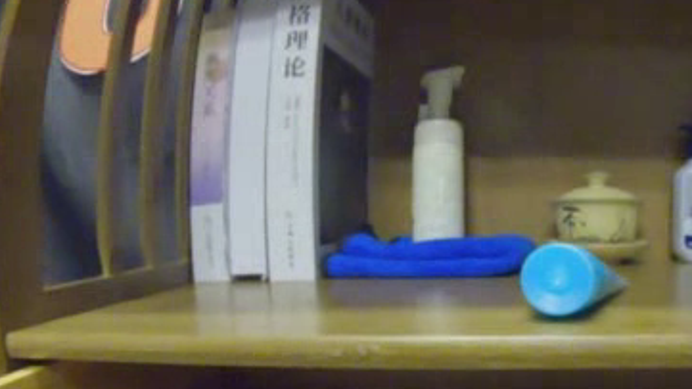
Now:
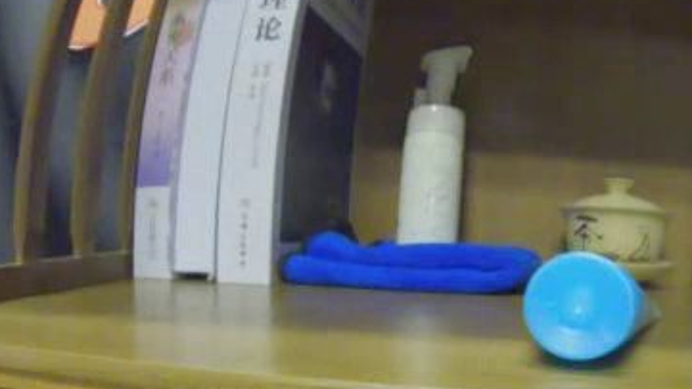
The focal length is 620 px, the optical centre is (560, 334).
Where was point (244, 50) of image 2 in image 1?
[275, 86]
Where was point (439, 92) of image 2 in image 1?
[439, 107]
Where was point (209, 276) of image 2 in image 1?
[263, 277]
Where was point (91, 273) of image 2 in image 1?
[160, 280]
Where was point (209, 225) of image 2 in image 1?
[259, 234]
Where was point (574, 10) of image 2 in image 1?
[549, 25]
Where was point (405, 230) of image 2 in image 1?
[419, 228]
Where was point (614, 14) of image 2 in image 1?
[585, 26]
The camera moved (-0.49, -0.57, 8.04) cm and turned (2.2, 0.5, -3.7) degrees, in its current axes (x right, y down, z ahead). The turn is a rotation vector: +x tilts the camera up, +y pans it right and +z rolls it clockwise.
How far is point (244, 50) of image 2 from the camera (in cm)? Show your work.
Match in image 1: (275, 86)
Lens distortion: too large to triangulate
Depth by eye ≈ 29.5 cm
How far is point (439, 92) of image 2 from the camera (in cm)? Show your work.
Match in image 1: (439, 107)
Lens distortion: too large to triangulate
Depth by eye ≈ 42.7 cm
